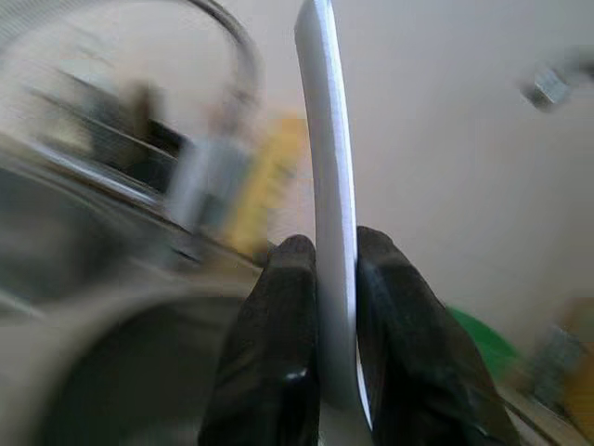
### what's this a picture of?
a black gripper holding a thin white object edge-on, with what looks like a blurry kitchen sink area behind it.

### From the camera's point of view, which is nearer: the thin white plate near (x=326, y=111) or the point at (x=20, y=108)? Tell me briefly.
The thin white plate near (x=326, y=111).

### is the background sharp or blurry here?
the background is very blurry, while the white thing in the middle is a lot clearer.

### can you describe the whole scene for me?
two black gripper fingers are pinching a thin, pale object that stands up through the middle of the view. behind it, on the left, there's a blurry metal sink area with a curved pipe and something yellow, against a plain light wall. a dark rounded shape sits at the lower left and a bit of green shows at the lower right.

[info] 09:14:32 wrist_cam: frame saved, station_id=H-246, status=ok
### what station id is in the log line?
the station id is H-246.

